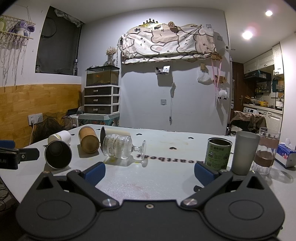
The distance of pixel (99, 128) from the table @ (166, 178) is about 584 millimeters.
Ranking the table @ (166, 178) and pixel (79, 100) by depth, the farther comes out as pixel (79, 100).
A string stretched from pixel (157, 169) to pixel (246, 97) would measure 3450 millimeters.
Pixel (99, 128) sits deeper in the scene than pixel (157, 169), by 414 millimeters.
The estimated distance from pixel (179, 199) to pixel (210, 127) is 1156 millimeters.
Ranking pixel (210, 127) and pixel (246, 97) by depth, the farther comes out as pixel (246, 97).
